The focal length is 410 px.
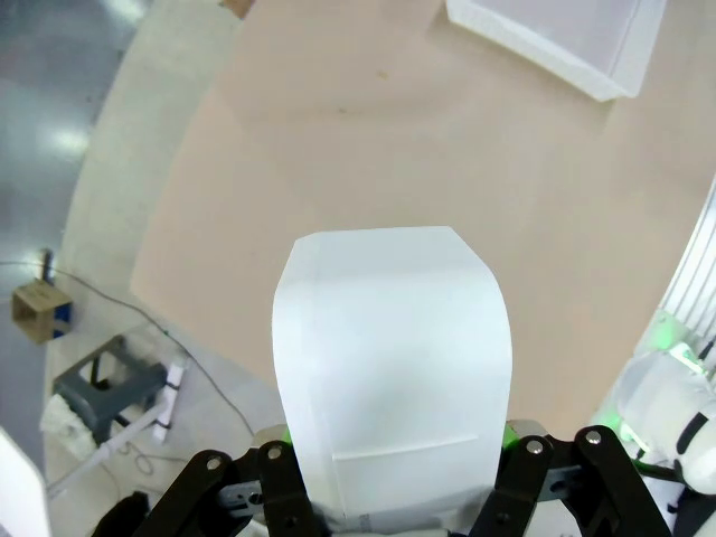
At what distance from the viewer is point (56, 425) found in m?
1.165

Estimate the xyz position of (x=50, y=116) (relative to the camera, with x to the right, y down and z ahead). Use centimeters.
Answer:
(-147.5, -75.8, 144.3)

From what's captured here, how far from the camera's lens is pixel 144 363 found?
1.519 meters

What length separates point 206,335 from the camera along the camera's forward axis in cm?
48.4

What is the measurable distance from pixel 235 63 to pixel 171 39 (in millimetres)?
1241

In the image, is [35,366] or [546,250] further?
[35,366]

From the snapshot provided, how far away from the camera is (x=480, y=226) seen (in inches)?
16.21

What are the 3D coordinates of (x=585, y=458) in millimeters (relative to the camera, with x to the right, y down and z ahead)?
(59, 48, 86)

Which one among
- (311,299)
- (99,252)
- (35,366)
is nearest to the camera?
(311,299)

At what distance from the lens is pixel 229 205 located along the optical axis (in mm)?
453

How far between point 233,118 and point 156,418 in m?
1.544

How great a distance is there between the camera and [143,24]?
1.300 metres

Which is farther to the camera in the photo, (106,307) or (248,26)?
(106,307)

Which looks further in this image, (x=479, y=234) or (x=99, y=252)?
(x=99, y=252)

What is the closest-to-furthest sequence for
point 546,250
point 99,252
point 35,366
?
1. point 546,250
2. point 99,252
3. point 35,366

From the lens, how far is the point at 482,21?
34.0cm

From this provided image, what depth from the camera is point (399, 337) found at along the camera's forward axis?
0.250 feet

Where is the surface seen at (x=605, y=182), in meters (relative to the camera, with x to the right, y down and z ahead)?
(0.272, -0.100, 0.380)

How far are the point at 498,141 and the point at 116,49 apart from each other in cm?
172.6

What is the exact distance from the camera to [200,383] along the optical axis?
4.849ft

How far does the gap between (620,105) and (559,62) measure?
101 millimetres

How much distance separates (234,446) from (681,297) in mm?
1588

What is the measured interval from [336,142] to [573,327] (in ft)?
1.093
